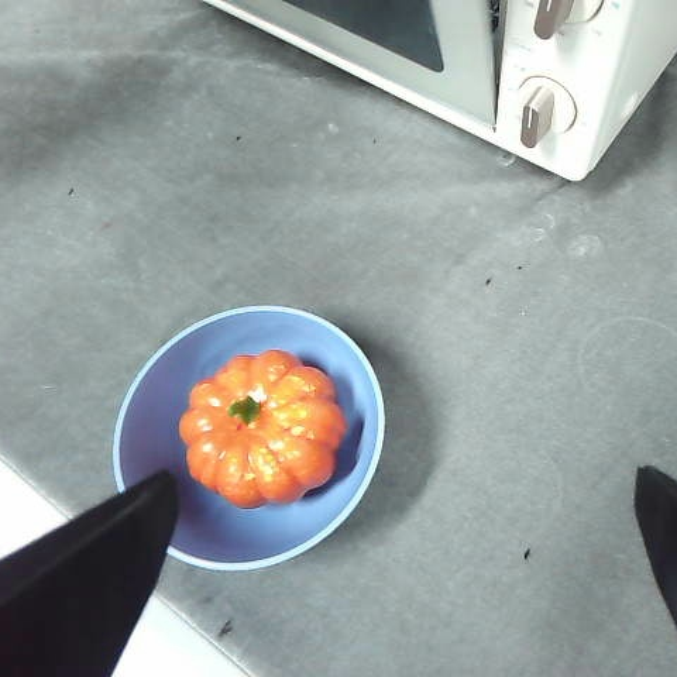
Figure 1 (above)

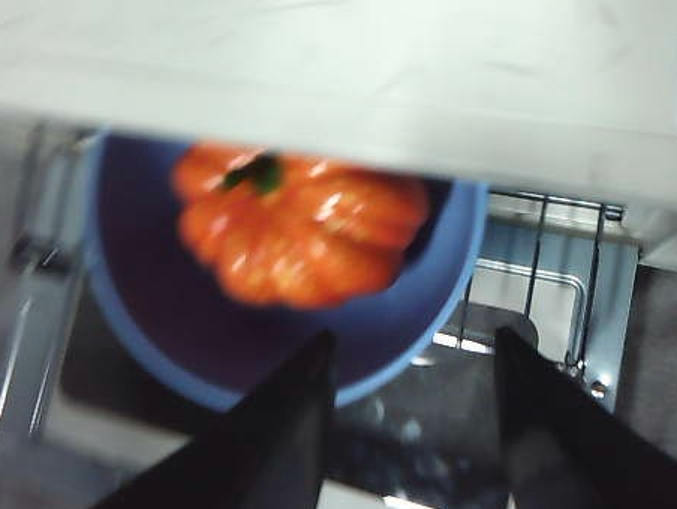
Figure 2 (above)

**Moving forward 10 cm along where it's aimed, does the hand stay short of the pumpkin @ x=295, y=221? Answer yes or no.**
No

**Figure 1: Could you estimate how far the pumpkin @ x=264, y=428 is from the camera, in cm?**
31.4

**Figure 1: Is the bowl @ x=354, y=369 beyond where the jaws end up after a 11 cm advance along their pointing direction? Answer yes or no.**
Yes

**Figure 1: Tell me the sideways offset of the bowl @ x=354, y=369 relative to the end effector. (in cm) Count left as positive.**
+2.8

